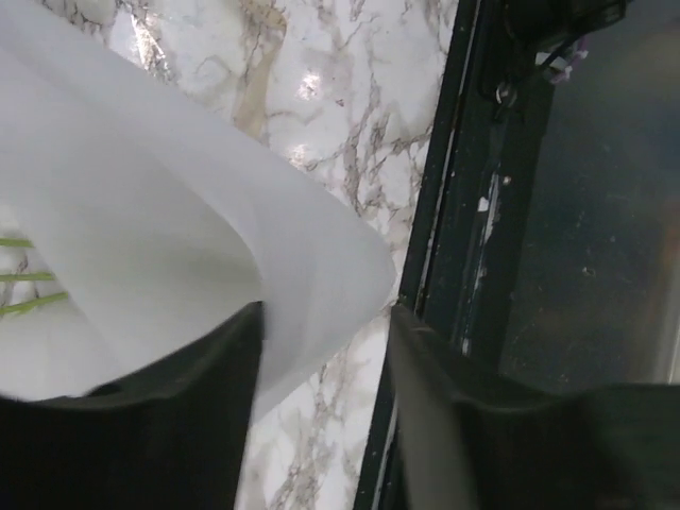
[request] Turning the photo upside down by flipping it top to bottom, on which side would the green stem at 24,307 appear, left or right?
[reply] left
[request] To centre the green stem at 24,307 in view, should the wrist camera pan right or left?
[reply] left
